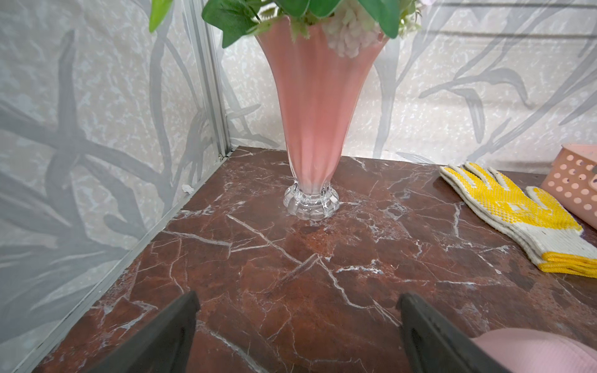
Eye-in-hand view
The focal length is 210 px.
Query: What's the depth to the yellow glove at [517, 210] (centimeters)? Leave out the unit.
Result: 32.4
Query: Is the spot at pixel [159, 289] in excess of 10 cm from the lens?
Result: yes
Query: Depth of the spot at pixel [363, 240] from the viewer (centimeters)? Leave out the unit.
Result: 28.8
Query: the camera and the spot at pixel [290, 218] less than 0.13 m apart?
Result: no
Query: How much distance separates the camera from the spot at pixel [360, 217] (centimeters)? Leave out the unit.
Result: 32.4
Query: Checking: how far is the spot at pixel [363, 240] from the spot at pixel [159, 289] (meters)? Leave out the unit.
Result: 0.251
